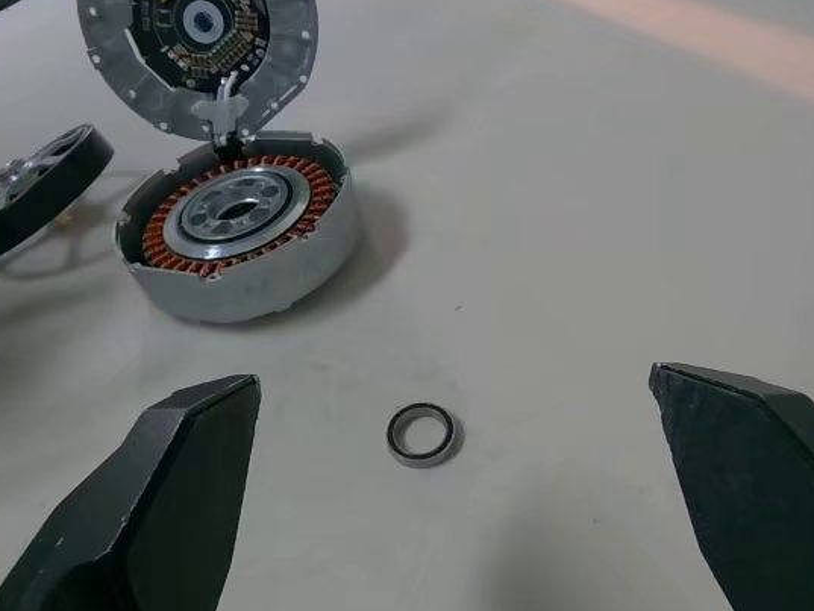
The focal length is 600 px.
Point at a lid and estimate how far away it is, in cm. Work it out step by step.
Position in the image: (203, 44)
Edges: (88, 50), (316, 50)
Size in the image = 316 - 88 = 228 px
True size ≈ 9.0 cm
Distance from the camera = focal length × true size / size in the image = 600 × 9.0 / 228 = 23.7 cm
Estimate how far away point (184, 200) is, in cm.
25.0
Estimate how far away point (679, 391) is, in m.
0.094
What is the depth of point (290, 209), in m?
0.231
